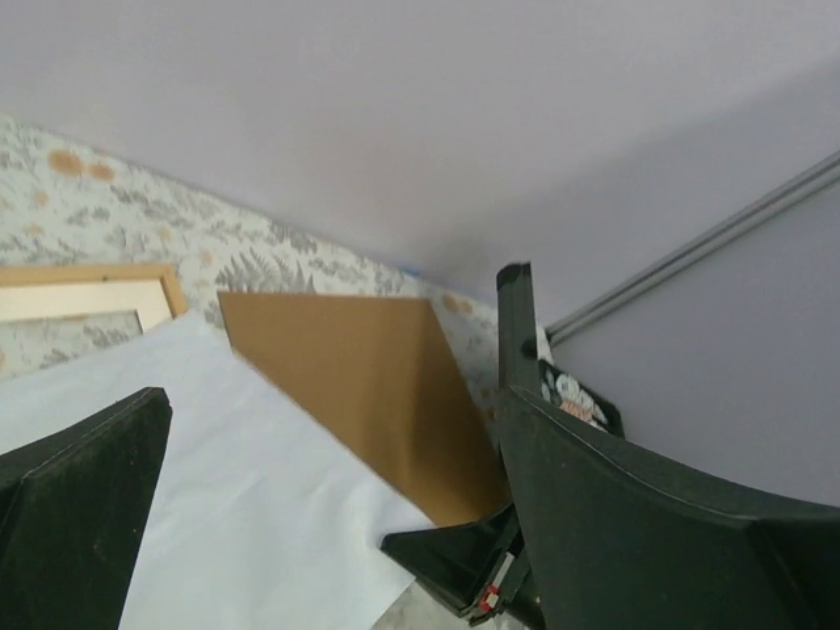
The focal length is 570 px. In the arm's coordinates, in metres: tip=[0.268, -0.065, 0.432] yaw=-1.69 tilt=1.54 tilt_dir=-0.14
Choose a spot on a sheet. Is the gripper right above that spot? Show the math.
Sheet: at (273, 508)
Where the gripper would land: (36, 628)
Offset right in the image ≈ 0.144 m
Offset up in the image ≈ 0.094 m
Image right, in the arm's axes = (cos(yaw), sin(yaw)) = (cos(-1.69), sin(-1.69)) = (-0.119, -0.993)
Image up, in the arm's axes = (-sin(yaw), cos(yaw)) = (0.993, -0.119)
Move = offset right * image right + offset up * image up = 0.144 * (-0.119, -0.993) + 0.094 * (0.993, -0.119) = (0.076, -0.154) m
Target = tip + move = (0.268, -0.065) + (0.076, -0.154) = (0.344, -0.219) m
Length of the move = sqrt(0.076^2 + (-0.154)^2) = 0.172 m
Lined up (within 0.02 m)? 0.172 >= 0.02, so no
